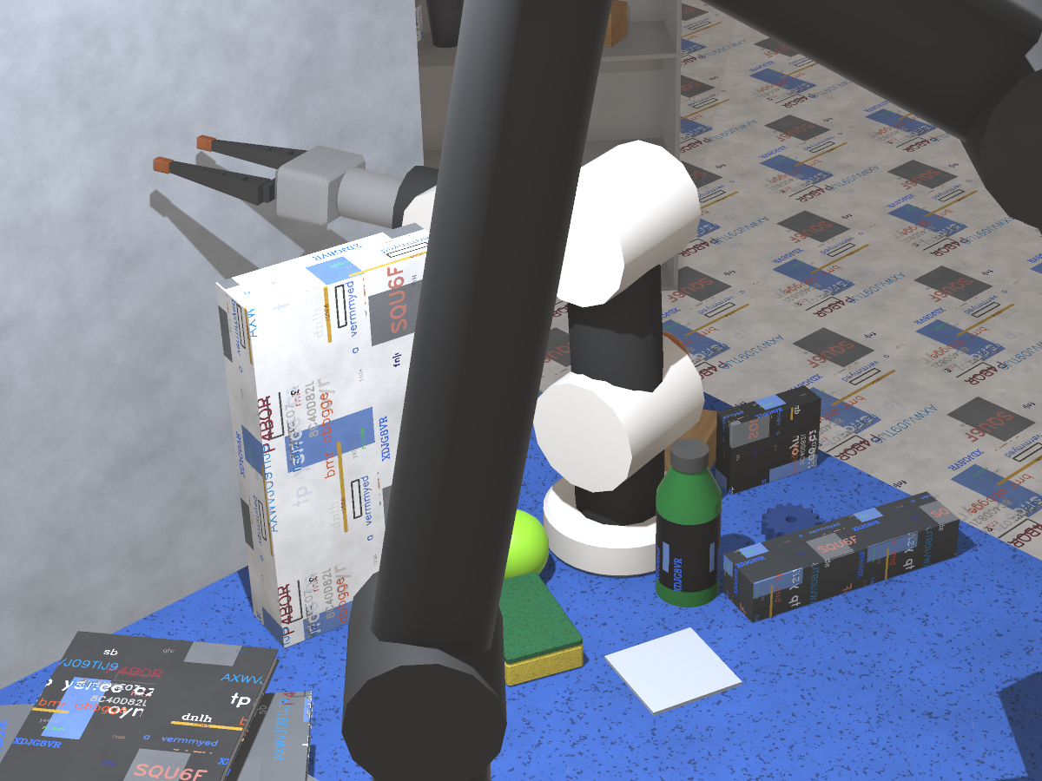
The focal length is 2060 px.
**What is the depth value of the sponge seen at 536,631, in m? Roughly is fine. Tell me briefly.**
Close to 1.6 metres.

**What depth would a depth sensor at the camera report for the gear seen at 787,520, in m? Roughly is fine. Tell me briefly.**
Roughly 1.7 metres.

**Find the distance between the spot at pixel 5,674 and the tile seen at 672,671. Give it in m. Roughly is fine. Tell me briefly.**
Approximately 0.8 metres.

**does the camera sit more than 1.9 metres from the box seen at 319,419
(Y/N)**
N

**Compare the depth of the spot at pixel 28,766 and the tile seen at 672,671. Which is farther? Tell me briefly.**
The tile seen at 672,671, I'd say.

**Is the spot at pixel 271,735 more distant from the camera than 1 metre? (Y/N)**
Y

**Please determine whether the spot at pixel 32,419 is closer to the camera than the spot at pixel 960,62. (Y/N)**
N

